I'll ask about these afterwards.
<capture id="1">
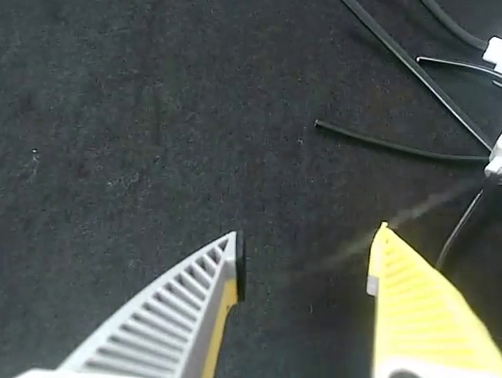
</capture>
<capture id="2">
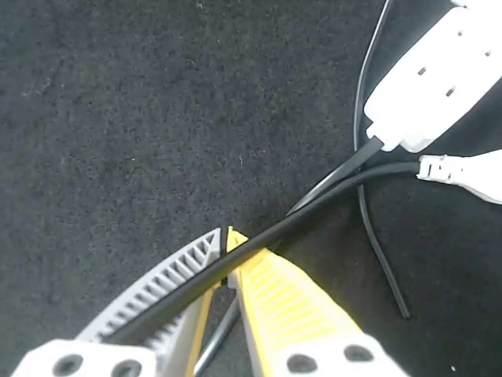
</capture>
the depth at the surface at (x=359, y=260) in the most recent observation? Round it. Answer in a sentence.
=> The z-distance from the camera to the surface at (x=359, y=260) in the most recent observation is 14 cm.
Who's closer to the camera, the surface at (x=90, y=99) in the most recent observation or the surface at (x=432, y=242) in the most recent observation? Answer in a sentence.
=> Of the surface at (x=90, y=99) in the most recent observation and the surface at (x=432, y=242) in the most recent observation, nearest the camera position is the surface at (x=432, y=242) in the most recent observation.
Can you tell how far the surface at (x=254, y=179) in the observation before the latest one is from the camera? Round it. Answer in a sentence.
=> The camera is separated from the surface at (x=254, y=179) in the observation before the latest one by 20 cm.
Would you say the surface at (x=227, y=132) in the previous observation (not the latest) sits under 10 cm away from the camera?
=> no
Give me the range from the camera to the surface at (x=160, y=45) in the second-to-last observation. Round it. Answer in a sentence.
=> The surface at (x=160, y=45) in the second-to-last observation has a depth from the camera of 22 cm.
